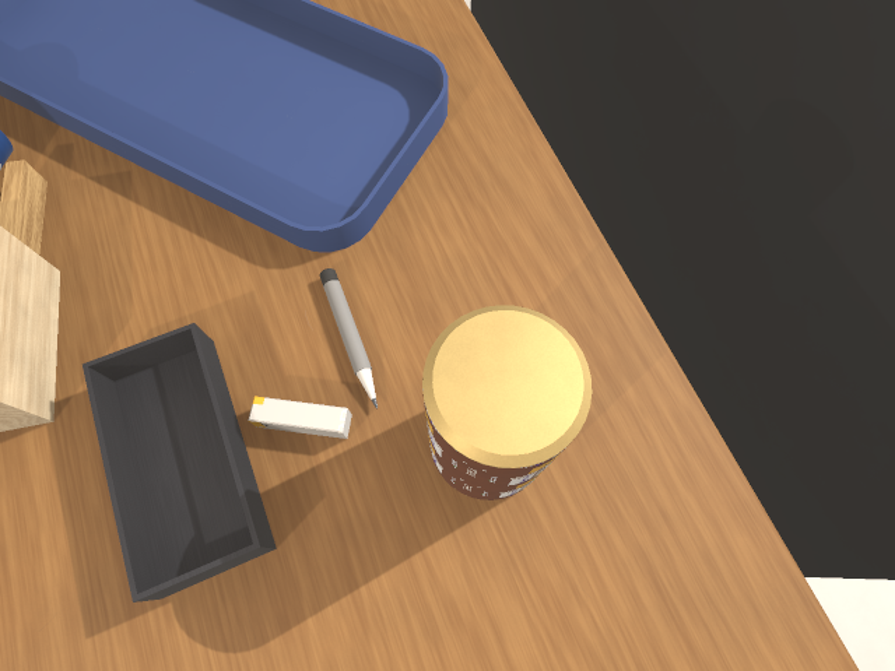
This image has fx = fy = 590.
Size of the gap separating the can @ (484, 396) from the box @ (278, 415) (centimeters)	4.7
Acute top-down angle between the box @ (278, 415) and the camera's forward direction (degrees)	83
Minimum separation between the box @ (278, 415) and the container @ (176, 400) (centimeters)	0.9
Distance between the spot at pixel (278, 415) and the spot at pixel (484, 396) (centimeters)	15.1
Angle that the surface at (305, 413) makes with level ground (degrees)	0
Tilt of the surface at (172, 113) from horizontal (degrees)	0
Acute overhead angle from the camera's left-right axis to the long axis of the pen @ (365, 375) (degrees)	68
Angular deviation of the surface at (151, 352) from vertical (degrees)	0
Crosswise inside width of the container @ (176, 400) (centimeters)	5.8
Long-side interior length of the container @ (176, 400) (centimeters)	12.5
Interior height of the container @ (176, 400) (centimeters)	2.7
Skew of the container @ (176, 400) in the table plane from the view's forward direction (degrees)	23
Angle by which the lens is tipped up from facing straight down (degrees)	21
